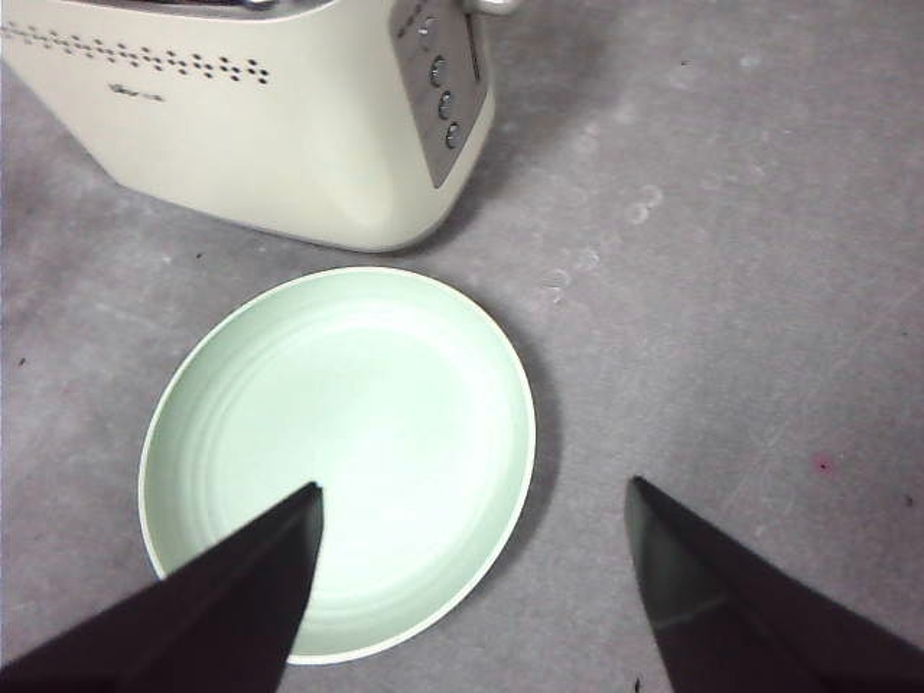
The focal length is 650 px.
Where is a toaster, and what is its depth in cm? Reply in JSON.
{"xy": [322, 121], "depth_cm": 28.9}
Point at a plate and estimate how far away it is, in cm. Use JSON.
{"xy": [361, 381], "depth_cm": 36.1}
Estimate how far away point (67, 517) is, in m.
0.350
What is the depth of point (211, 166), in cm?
34.8
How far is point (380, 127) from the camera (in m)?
0.300
